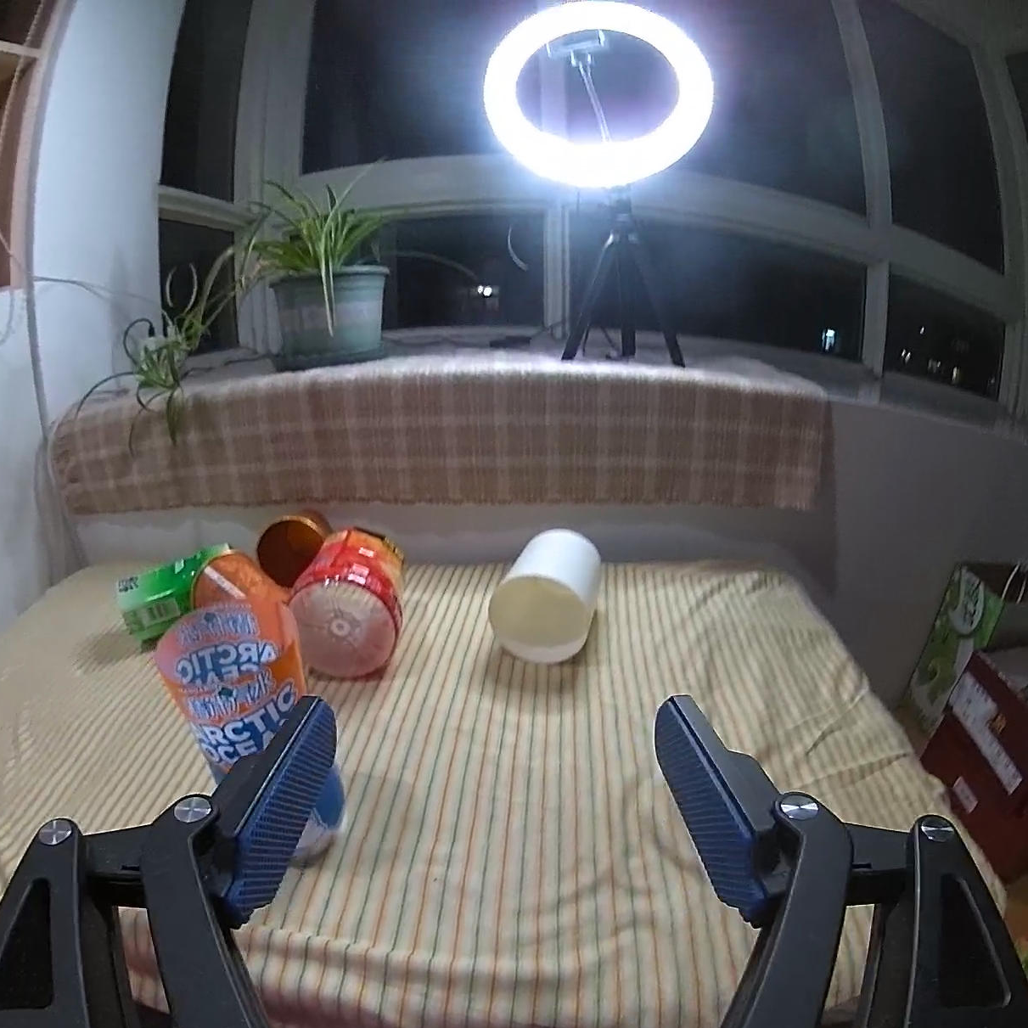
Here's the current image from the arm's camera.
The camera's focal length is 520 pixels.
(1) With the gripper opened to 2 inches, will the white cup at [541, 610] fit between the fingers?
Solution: No
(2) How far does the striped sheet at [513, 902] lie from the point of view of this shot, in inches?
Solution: Roughly 8.2 inches
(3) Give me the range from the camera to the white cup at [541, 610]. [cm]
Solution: Roughly 35.9 centimeters
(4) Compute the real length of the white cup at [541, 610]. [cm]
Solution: Roughly 10.6 centimeters
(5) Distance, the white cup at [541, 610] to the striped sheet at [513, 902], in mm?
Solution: Roughly 198 millimeters
